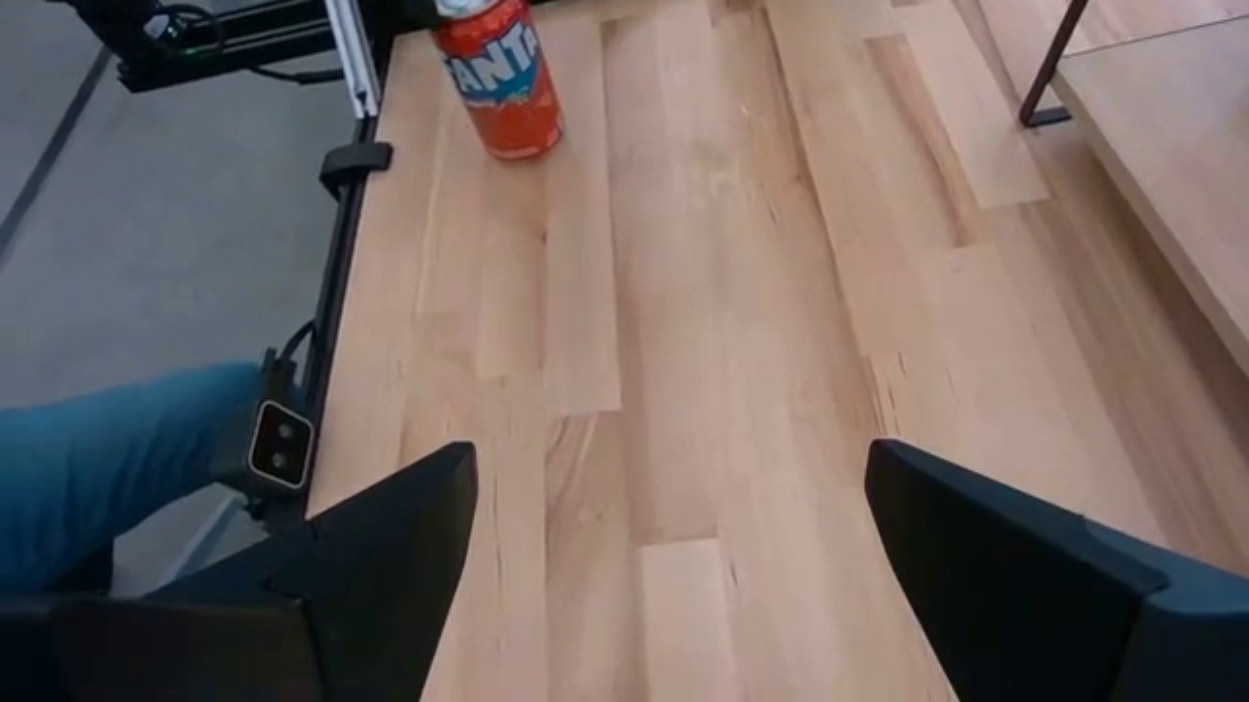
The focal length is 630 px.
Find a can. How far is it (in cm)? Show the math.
Location: (488, 36)
Edge pixels: (457, 87), (543, 60)
Size in the image = √((543 − 457)² + (87 − 60)²) = 90 px
Actual size ≈ 6.0 cm
Depth = focal length × actual size ÷ size in the image = 630 × 6.0 ÷ 90 = 42.0 cm
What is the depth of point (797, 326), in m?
0.376
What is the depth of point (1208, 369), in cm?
32.1
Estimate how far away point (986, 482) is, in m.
0.086
